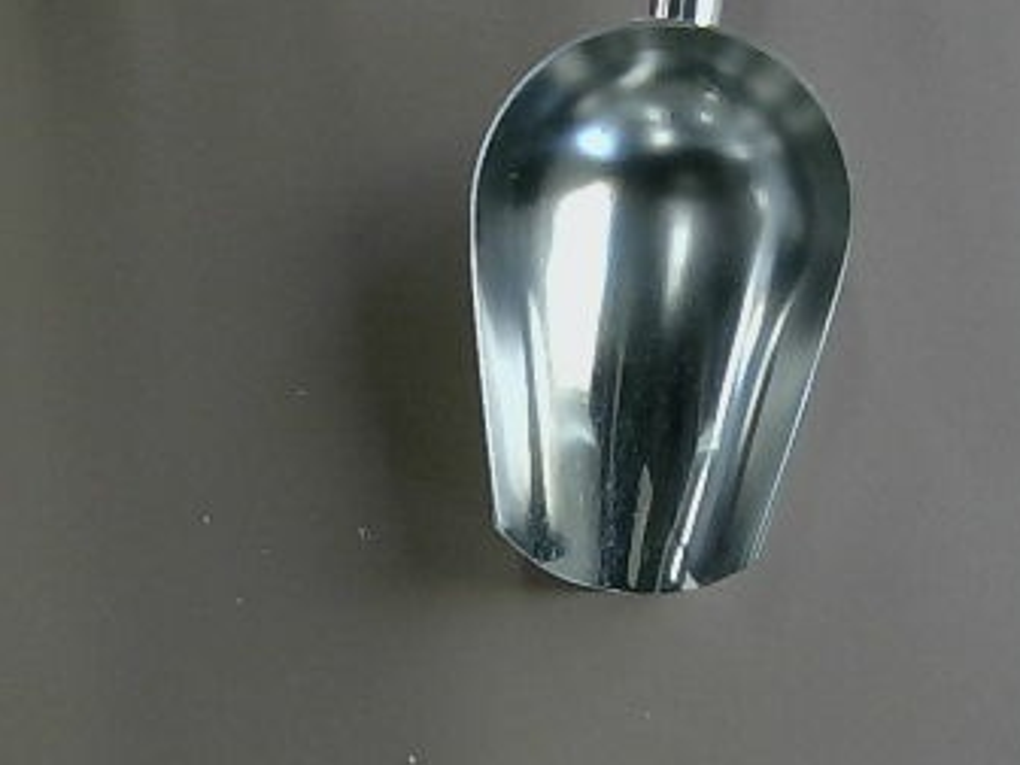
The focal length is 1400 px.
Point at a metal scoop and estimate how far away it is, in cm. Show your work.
Position in the image: (663, 180)
Edge pixels: (481, 157), (839, 157)
Span in the image = 839 - 481 = 358 px
Physical span ~ 9.1 cm
Depth = focal length * physical span / span in the image = 1400 * 9.1 / 358 = 35.6 cm
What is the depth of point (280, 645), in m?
0.387
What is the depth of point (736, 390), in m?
0.368
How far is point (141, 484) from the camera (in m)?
0.392
